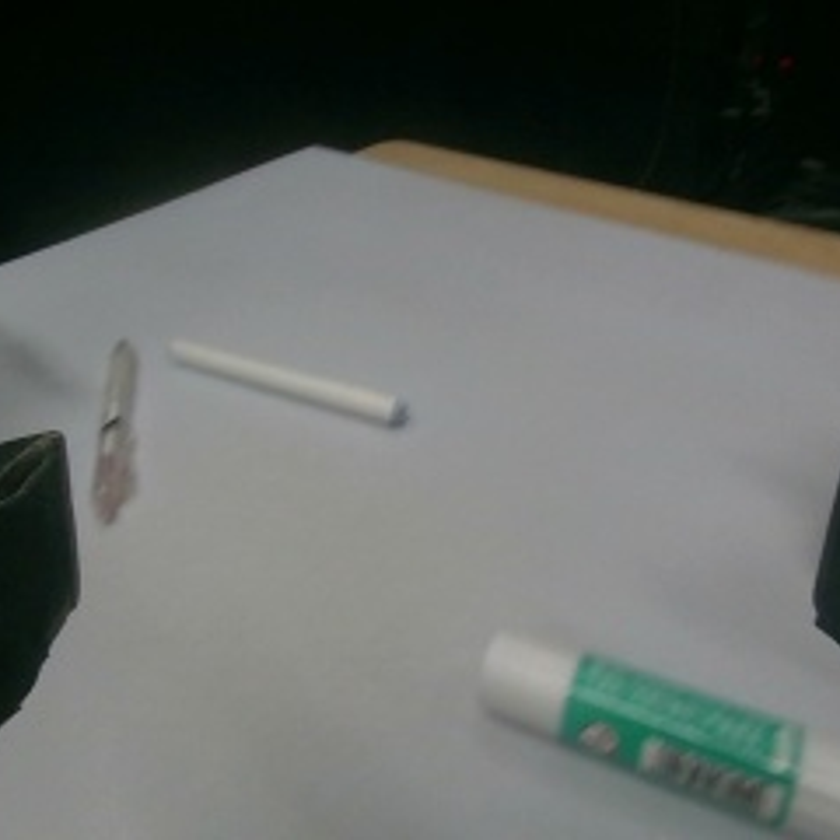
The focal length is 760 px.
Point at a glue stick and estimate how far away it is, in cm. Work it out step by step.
Pixel: (719, 750)
Endpoints: (657, 779), (689, 687)
Span in pixels = sqrt((689 - 657)^2 + (779 - 687)^2) = 97 px
True span: about 2.5 cm
Depth = focal length * true span / span in pixels = 760 * 2.5 / 97 = 19.6 cm
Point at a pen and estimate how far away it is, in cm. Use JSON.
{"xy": [117, 432], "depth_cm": 37.2}
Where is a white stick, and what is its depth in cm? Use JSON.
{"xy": [323, 393], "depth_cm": 36.4}
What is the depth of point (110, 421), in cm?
37.9
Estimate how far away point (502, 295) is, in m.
0.440
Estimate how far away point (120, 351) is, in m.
0.432
